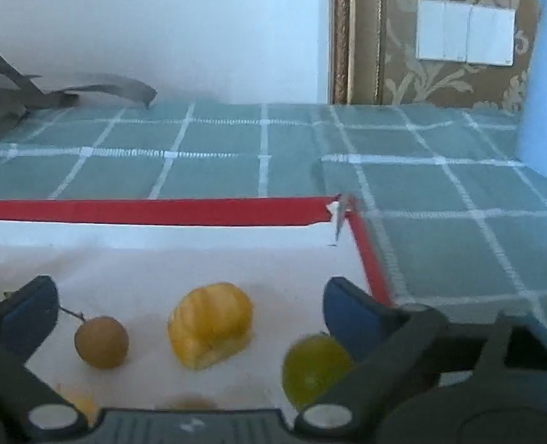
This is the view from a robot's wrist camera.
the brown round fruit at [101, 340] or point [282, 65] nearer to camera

The brown round fruit at [101, 340].

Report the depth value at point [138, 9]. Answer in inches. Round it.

27 inches.

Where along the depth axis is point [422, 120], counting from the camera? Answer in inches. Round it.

22 inches.

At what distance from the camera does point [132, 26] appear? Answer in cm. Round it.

69 centimeters.

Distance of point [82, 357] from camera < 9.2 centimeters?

No.

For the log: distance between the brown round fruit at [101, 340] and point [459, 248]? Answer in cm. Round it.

25 centimeters.

